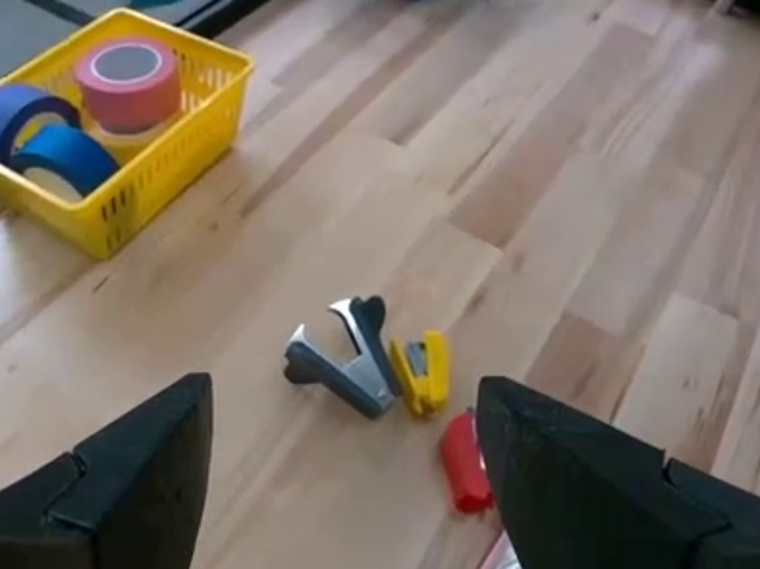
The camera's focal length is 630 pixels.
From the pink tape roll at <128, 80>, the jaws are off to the right as seen in the photo.
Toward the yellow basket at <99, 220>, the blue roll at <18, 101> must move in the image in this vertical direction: down.
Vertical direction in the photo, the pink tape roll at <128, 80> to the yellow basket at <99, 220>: down.
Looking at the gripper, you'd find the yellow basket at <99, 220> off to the left in this shot.
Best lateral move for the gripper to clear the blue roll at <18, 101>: right.
